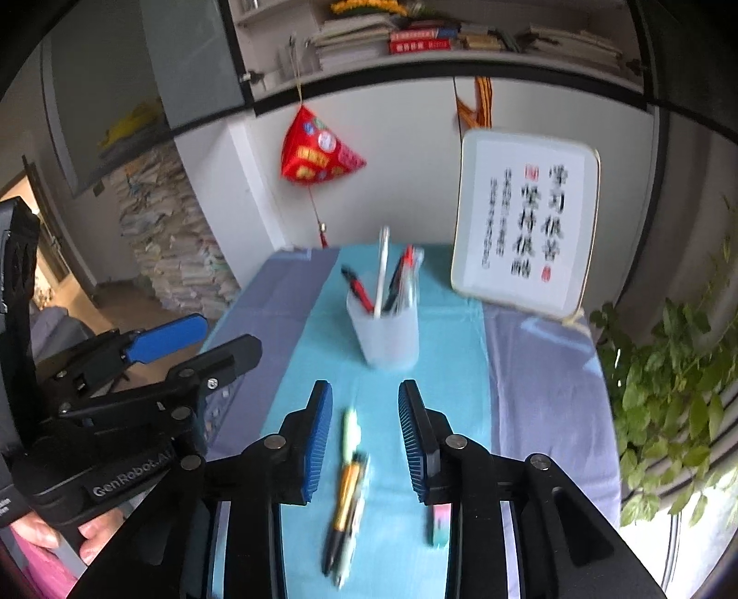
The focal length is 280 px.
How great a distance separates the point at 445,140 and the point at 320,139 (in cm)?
27.0

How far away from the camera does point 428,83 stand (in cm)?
43.5

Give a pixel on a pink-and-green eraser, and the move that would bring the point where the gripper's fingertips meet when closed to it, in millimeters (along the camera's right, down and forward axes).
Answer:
(440, 525), offset (61, 141, 56)

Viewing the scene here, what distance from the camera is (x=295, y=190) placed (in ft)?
2.308

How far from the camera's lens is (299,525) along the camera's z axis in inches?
8.26

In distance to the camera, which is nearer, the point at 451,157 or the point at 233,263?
the point at 451,157

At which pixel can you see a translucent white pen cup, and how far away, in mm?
(390, 336), 278 mm

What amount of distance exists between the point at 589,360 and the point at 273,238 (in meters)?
0.805

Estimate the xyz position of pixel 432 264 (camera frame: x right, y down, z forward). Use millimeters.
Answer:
(109, -84, 460)

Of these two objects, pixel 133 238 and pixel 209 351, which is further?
pixel 133 238

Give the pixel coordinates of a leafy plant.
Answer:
(668, 392)

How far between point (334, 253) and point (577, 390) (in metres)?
0.466

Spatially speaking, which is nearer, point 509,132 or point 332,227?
point 509,132

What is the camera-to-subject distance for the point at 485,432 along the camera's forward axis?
24.7 cm

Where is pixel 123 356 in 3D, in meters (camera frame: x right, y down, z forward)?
(-0.136, 0.024, 0.114)

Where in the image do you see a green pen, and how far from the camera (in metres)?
(351, 425), 0.273 metres

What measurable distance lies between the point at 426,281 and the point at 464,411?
0.218 meters

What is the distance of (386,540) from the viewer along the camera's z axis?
7.52 inches

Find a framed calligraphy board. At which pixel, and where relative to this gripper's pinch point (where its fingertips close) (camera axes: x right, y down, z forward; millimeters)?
[526,226], offset (202, -149, 181)

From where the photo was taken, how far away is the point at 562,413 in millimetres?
237

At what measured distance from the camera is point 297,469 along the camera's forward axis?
6.6 centimetres

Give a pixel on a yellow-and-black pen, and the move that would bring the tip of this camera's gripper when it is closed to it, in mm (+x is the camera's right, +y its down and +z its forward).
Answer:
(346,493), offset (-20, 126, 92)

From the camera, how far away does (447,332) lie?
350 mm
